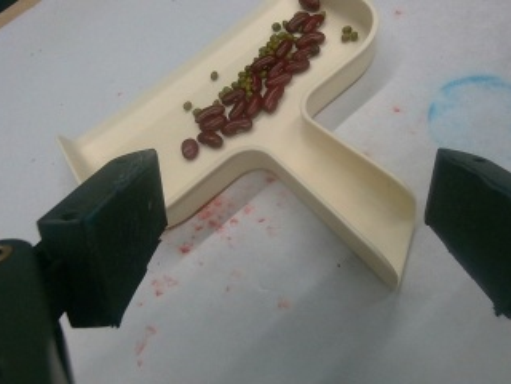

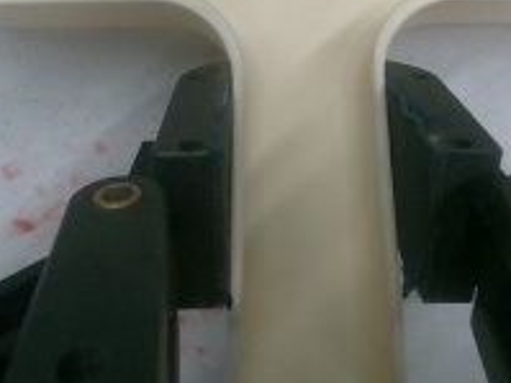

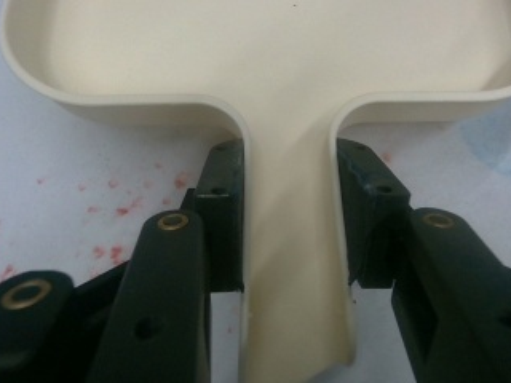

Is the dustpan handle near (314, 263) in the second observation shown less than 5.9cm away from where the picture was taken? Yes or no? No.
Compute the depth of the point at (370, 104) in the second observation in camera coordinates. 9.9cm.
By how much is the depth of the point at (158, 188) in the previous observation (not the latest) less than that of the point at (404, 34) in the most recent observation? 3.8cm.
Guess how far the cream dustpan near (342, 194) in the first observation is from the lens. 14.9cm.
